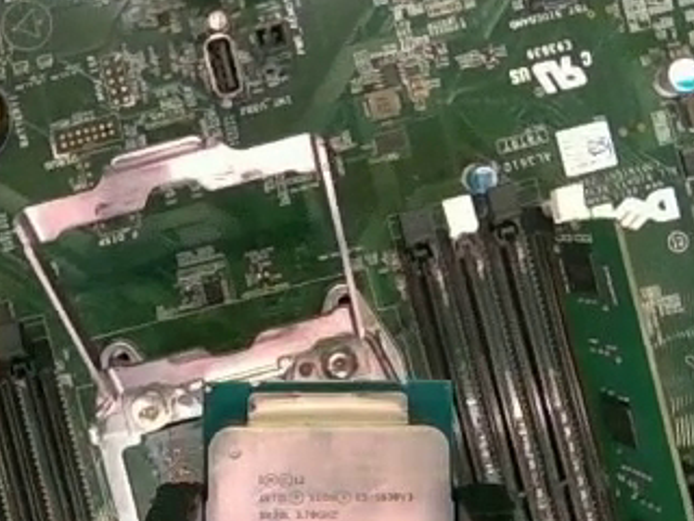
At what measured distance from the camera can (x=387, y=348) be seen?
21.0cm

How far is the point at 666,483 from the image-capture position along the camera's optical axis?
189mm

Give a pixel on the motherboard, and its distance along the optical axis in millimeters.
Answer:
(502, 18), 209 millimeters

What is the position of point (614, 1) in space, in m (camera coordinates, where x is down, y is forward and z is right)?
(-0.064, 0.211, 0.065)

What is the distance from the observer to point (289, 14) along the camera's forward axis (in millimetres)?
205

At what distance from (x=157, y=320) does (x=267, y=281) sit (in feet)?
0.093

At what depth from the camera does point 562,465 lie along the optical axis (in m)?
0.214

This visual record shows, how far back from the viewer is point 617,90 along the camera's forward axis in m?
0.212

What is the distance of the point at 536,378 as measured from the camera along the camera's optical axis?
0.697 ft

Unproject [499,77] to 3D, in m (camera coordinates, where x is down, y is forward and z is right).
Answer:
(-0.045, 0.210, 0.037)

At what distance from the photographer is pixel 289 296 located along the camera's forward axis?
0.210 m

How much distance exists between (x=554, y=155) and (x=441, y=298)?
0.045m

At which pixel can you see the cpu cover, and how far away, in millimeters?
(181, 242), 207 millimeters

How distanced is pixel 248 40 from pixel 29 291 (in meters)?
0.081

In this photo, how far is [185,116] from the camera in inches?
8.09

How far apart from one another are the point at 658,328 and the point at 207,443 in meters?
0.119
